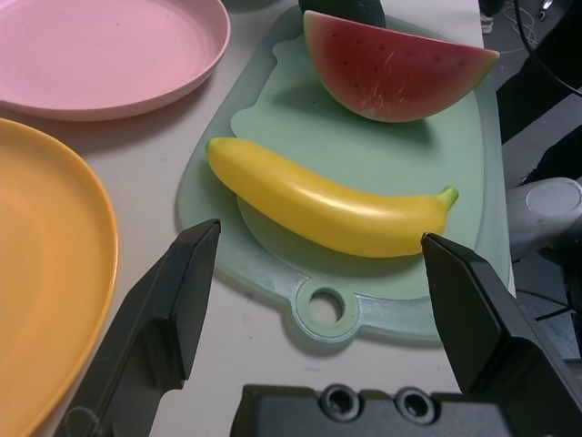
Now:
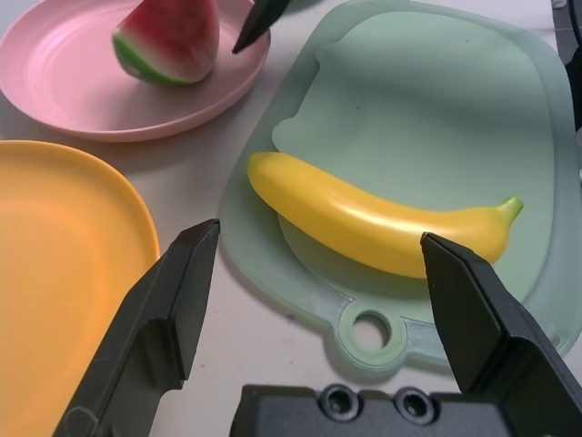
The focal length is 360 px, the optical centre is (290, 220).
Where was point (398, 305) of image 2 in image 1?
[351, 283]
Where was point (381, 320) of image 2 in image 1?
[335, 296]
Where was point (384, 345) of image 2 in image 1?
[337, 319]
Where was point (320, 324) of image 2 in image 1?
[279, 301]
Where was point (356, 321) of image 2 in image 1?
[312, 298]
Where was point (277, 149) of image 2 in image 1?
[235, 135]
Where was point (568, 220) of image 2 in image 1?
[495, 210]
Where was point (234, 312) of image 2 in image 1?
hidden
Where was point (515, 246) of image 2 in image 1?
[451, 231]
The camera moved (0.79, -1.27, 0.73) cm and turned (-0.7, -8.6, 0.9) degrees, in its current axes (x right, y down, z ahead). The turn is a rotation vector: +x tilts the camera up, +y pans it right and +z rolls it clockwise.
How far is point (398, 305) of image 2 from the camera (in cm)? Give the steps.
Match in image 1: (351, 283)
Lens distortion: small
Without the rotation = (351, 283) rotated by (0.7, 8.6, -0.9) degrees = (409, 279)
Disparity in y = 279 − 305 = -26 px
Pixels from centre = 279 − 220 = 59 px
Depth = (focal length × move down − pixels from centre × move ahead) ÷ disparity = (360 × (-1.27) − 59 × 0.73) ÷ (-26) = (-457.2 − 43.07) ÷ (-26) = -500.27 ÷ (-26) = 19.2 cm
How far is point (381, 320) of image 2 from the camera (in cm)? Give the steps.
Match in image 1: (335, 296)
Lens distortion: small
Without the rotation = (335, 296) rotated by (0.7, 8.6, -0.9) degrees = (392, 293)
Disparity in y = 293 − 320 = -27 px
Pixels from centre = 293 − 220 = 73 px
Depth = (focal length × move down − pixels from centre × move ahead) ÷ disparity = (360 × (-1.27) − 73 × 0.73) ÷ (-27) = (-457.2 − 53.29) ÷ (-27) = -510.49 ÷ (-27) = 18.9 cm
